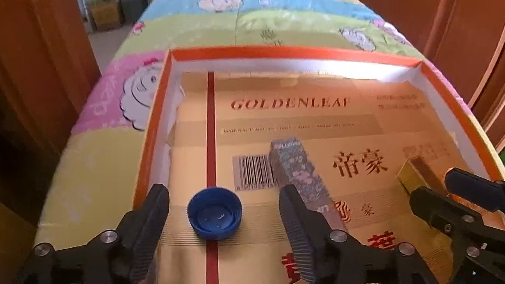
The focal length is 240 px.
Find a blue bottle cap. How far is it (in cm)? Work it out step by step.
Pixel: (215, 213)
Opposite edges: (186, 211), (242, 216)
Apparent size = √((242 - 186)² + (216 - 211)²) = 56 px
Actual size ≈ 3.1 cm
Distance from the camera = focal length · actual size / apparent size = 240 · 3.1 / 56 = 13.3 cm
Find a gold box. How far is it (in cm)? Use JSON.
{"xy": [415, 172], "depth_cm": 13.0}
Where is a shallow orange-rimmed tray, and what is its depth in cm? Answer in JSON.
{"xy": [151, 140], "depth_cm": 14.9}
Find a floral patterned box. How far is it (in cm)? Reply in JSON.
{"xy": [302, 175], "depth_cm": 13.1}
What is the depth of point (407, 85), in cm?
22.7
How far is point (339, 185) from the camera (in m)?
0.15
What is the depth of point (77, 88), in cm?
22.3
